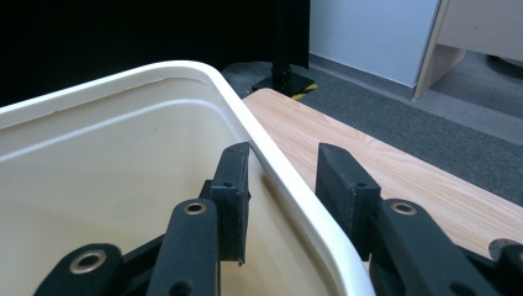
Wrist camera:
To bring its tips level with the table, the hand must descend 10.6 in.
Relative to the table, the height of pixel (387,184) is 0.0 in.
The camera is 13.8 in above the table.
